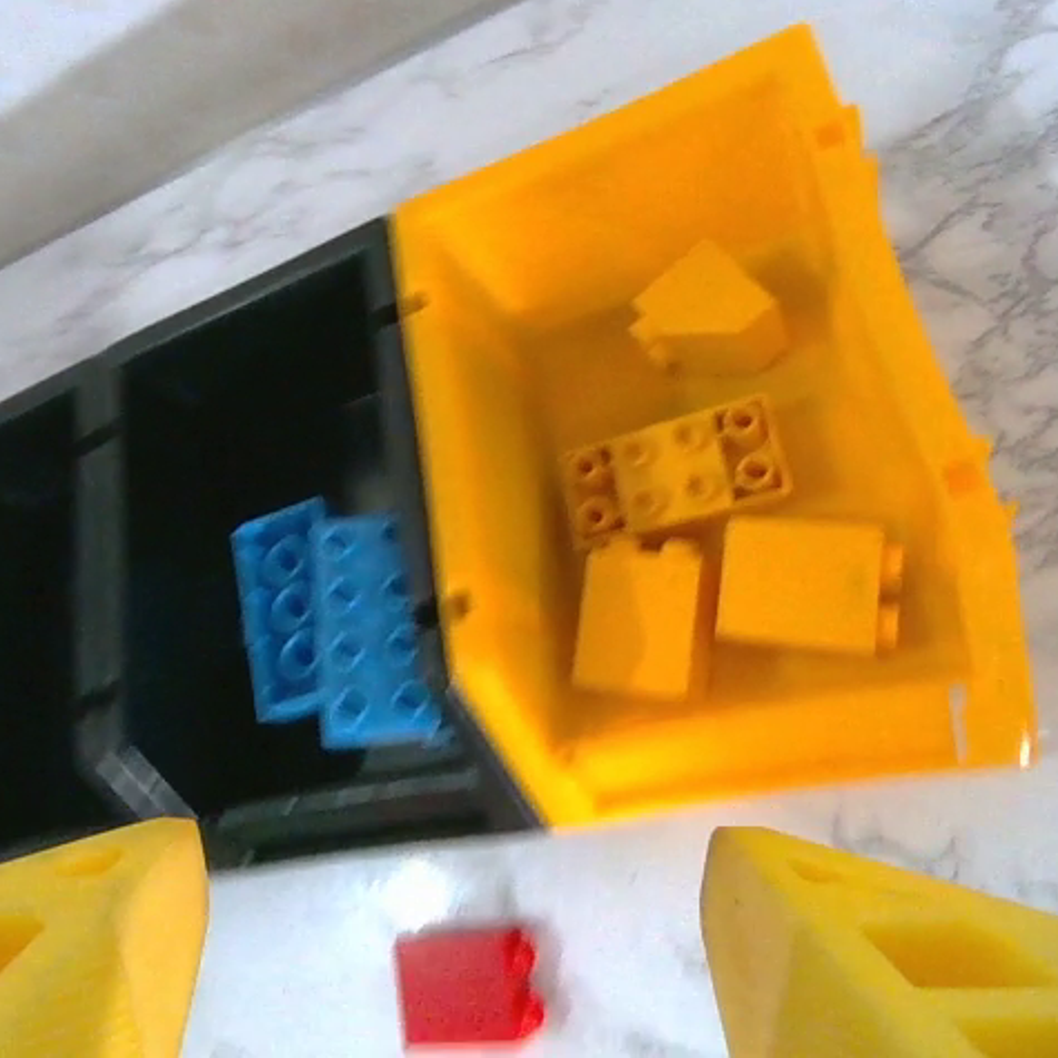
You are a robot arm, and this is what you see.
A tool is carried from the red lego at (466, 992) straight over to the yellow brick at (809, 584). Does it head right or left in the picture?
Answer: right
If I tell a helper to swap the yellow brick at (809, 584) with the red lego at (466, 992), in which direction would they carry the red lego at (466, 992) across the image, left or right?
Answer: right
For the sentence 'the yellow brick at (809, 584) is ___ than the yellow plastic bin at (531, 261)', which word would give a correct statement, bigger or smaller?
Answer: smaller
